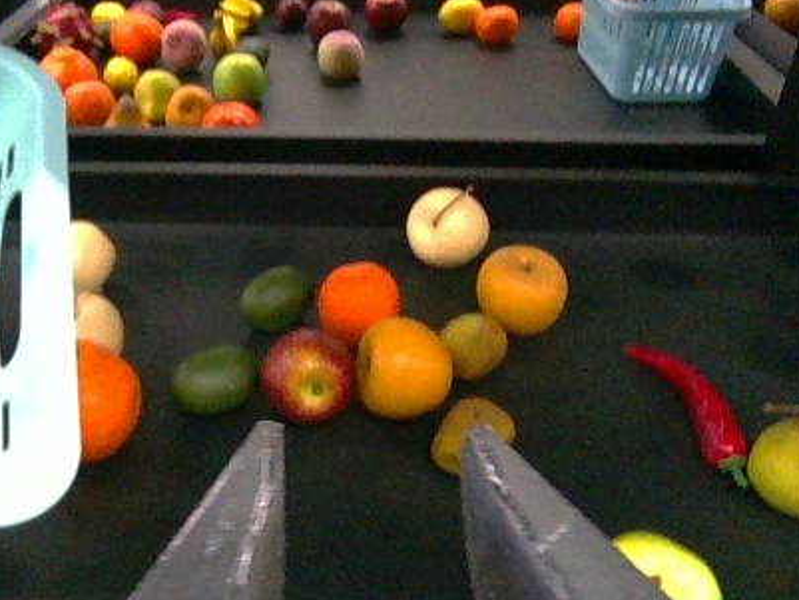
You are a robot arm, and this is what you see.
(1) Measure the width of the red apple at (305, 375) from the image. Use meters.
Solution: The physical width of the red apple at (305, 375) comes out to 0.078 meters.
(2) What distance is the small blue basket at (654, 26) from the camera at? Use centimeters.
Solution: In this image, the depth of the small blue basket at (654, 26) is roughly 115.3 centimeters.
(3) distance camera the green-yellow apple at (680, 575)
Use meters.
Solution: The depth of the green-yellow apple at (680, 575) is 0.487 meters.
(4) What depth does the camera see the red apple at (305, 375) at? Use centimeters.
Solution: The distance between the lens and the red apple at (305, 375) is 66.4 centimeters.
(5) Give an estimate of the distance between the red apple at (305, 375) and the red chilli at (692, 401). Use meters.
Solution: The straight-line distance between the red apple at (305, 375) and the red chilli at (692, 401) is 0.331 meters.
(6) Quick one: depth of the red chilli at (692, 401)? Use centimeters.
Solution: The distance from the camera to the red chilli at (692, 401) is 67.4 centimeters.
